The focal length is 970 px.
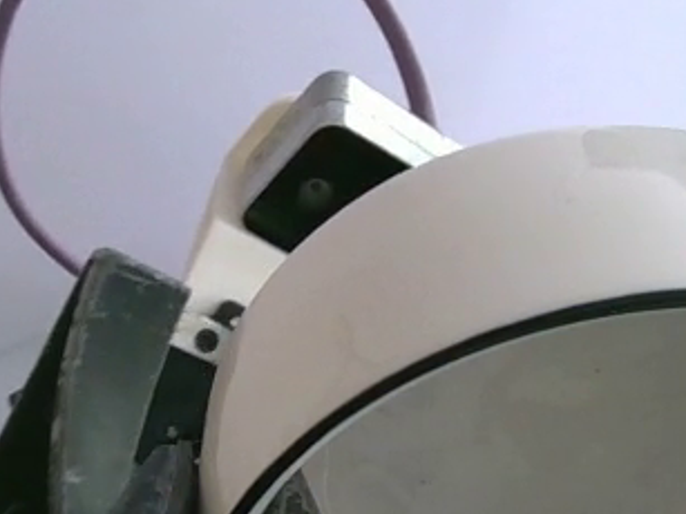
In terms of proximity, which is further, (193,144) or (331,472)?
(193,144)

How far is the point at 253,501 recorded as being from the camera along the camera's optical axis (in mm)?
111

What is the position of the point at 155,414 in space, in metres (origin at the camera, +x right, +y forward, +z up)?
(-0.044, 0.220, -0.037)

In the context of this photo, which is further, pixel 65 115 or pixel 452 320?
pixel 65 115

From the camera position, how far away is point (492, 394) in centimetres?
15.9

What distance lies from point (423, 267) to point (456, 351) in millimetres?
15

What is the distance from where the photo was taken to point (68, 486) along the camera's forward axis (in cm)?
18.6

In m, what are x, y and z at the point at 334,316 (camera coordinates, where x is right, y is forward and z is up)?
(-0.001, 0.119, -0.007)

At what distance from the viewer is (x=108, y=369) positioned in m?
0.200

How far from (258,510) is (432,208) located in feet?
0.142

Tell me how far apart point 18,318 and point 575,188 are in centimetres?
68.3

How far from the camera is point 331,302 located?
121 mm

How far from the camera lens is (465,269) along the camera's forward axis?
0.366 feet

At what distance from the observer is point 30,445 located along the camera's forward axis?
0.671 feet

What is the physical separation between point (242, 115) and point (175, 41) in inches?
3.05

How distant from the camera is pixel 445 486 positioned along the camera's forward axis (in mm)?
166

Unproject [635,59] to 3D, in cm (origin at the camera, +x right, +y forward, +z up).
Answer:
(26.0, 88.9, 17.5)

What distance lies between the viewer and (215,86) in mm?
754

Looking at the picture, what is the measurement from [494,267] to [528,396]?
57 millimetres

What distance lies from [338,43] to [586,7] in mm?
231

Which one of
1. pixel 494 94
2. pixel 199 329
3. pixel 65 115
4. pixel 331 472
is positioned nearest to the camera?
pixel 331 472

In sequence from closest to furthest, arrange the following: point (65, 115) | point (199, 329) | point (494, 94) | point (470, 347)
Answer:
point (470, 347), point (199, 329), point (65, 115), point (494, 94)

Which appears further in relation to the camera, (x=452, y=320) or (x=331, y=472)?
(x=331, y=472)
